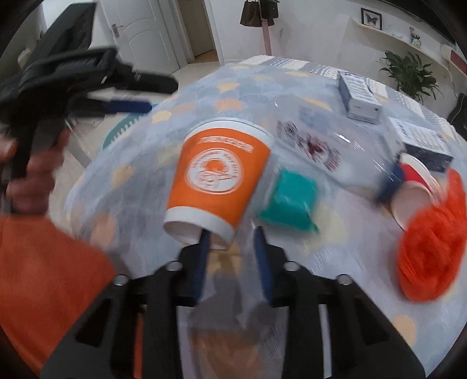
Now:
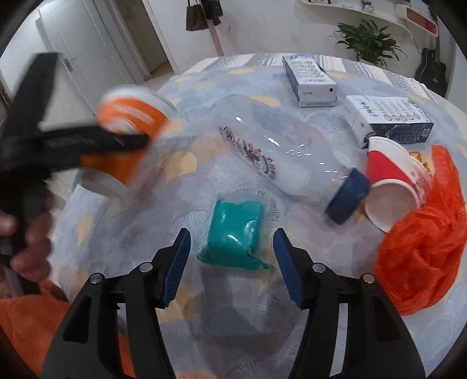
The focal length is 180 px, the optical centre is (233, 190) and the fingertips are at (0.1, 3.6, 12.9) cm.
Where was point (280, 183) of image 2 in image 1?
[336, 171]
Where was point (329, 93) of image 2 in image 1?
[374, 112]
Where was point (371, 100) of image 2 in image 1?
[407, 125]
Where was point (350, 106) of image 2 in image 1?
[390, 126]
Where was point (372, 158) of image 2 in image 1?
[402, 168]
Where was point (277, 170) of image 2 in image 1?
[340, 161]
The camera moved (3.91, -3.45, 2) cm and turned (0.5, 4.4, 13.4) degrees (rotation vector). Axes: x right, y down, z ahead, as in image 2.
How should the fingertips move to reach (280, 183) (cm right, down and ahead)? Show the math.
Match in image 1: (336, 171)
Lens distortion: too large to triangulate
Depth by eye ≈ 14.0 cm
Right of the camera = (x - centre x) × depth / focal length = (280 - 233) × 14.0 / 180 = 3.7 cm
Down from the camera = (y - centre y) × depth / focal length = (183 - 190) × 14.0 / 180 = -0.5 cm
From the fingertips = (right, down, depth) - fingertips = (3.7, -0.5, 14.0) - (0.1, 3.6, 12.9) = (3.6, -4.1, 1.1) cm
Between the fingers? no
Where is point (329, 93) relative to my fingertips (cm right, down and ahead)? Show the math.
Match in image 1: (374, 112)
Lens distortion: too large to triangulate
Depth by eye ≈ 18.4 cm
Right of the camera ≈ 12.4 cm
Down from the camera ≈ -12.5 cm
From the fingertips = (right, down, depth) - fingertips = (12.4, -12.5, 18.4) - (0.1, 3.6, 12.9) = (12.3, -16.1, 5.5) cm
Between the fingers? no
